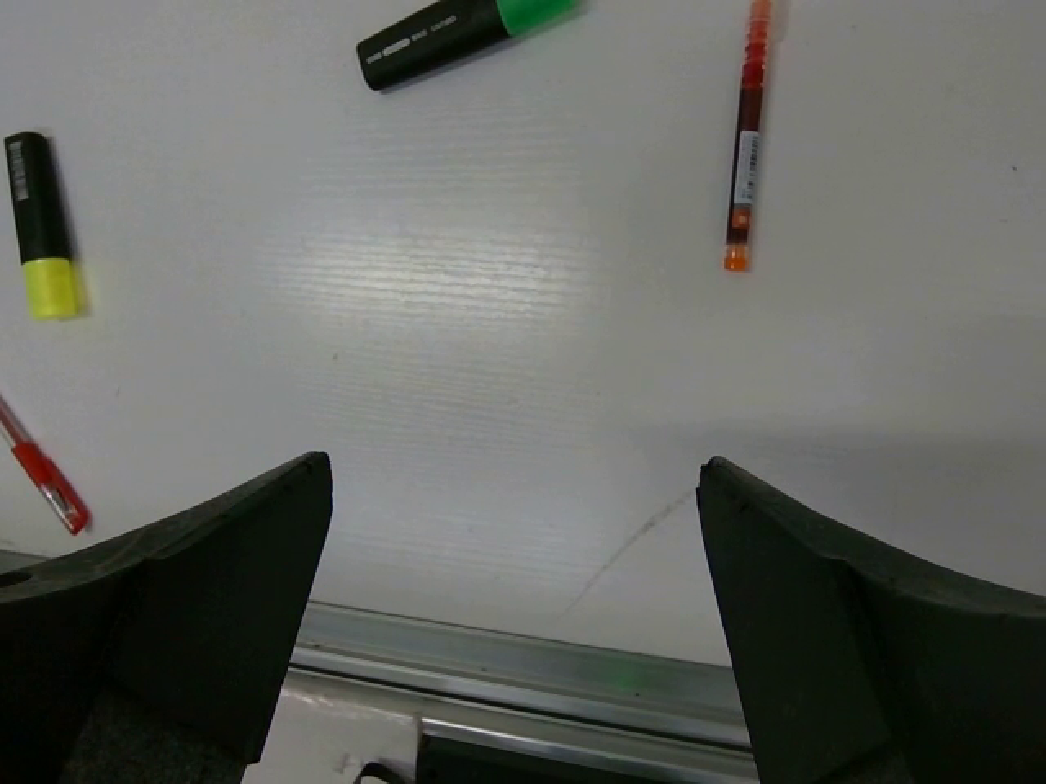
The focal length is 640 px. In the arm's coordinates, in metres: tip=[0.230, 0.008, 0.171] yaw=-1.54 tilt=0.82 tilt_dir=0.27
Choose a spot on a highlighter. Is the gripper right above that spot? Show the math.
Highlighter: pixel (41, 227)
Going straight down, the gripper lands at: (612, 402)
Gap right in the image ≈ -0.322 m
Gap up in the image ≈ 0.092 m
Image right, in the arm's axes = (cos(yaw), sin(yaw)) = (cos(-1.54), sin(-1.54)) = (0.031, -1.000)
Image up, in the arm's axes = (-sin(yaw), cos(yaw)) = (1.000, 0.031)
Move = gap right × image right + gap up × image up = -0.322 × (0.031, -1.000) + 0.092 × (1.000, 0.031) = (0.082, 0.325) m
Goal = tip + move = (0.230, 0.008) + (0.082, 0.325) = (0.312, 0.333) m
Length of the move = √(0.082² + 0.325²) = 0.335 m
Lined up (within 0.02 m)? 0.335 ≥ 0.02, so no
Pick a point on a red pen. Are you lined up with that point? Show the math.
Red pen: pixel (44, 474)
Going straight down, the gripper lands at: (612, 402)
Gap right in the image ≈ -0.347 m
Gap up in the image ≈ -0.054 m
Image right, in the arm's axes = (cos(yaw), sin(yaw)) = (cos(-1.54), sin(-1.54)) = (0.031, -1.000)
Image up, in the arm's axes = (-sin(yaw), cos(yaw)) = (1.000, 0.031)
Move = gap right × image right + gap up × image up = -0.347 × (0.031, -1.000) + (-0.054) × (1.000, 0.031) = (-0.065, 0.345) m
Goal = tip + move = (0.230, 0.008) + (-0.065, 0.345) = (0.165, 0.353) m
Length of the move = √((-0.065)² + 0.345²) = 0.351 m
Lined up (within 0.02 m)? 0.351 ≥ 0.02, so no
